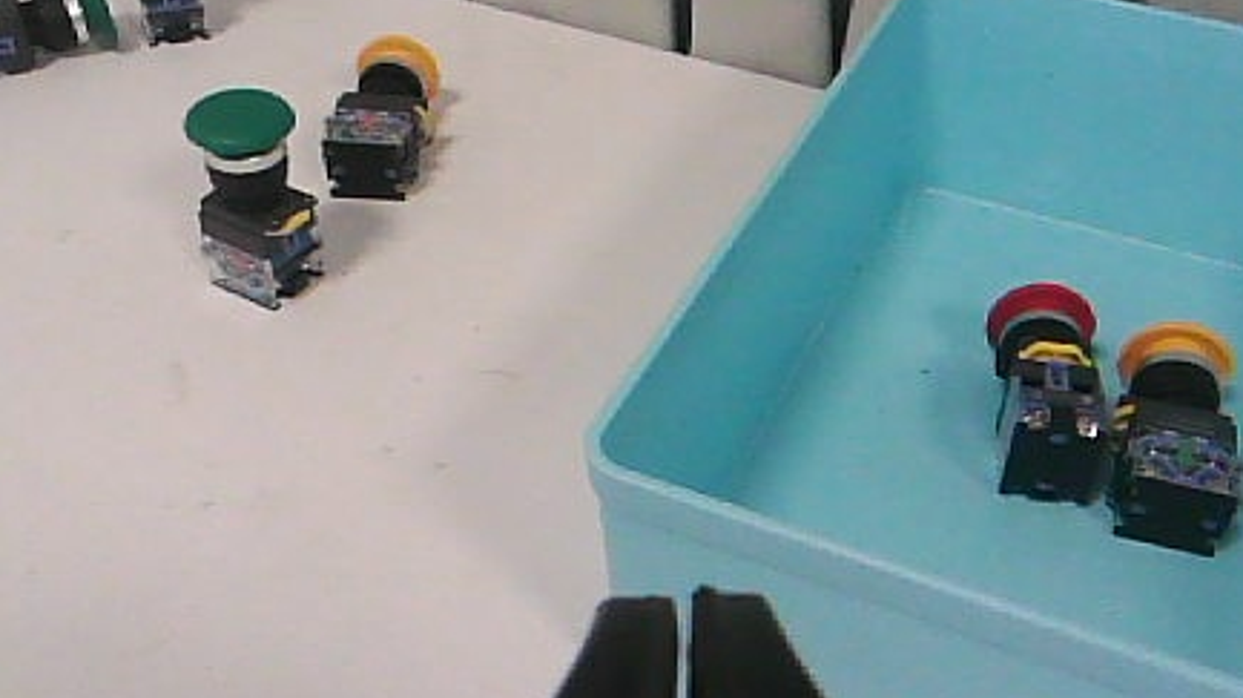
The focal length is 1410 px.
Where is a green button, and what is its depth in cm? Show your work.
Location: (236, 124)
Edges: (185, 124), (294, 124)
Size in pixels = 294 - 185 = 109 px
Physical size ~ 3.8 cm
Distance = focal length * physical size / size in pixels = 1410 * 3.8 / 109 = 49.2 cm
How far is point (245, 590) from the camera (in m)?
0.446
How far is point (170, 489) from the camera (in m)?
0.476
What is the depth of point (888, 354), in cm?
53.3
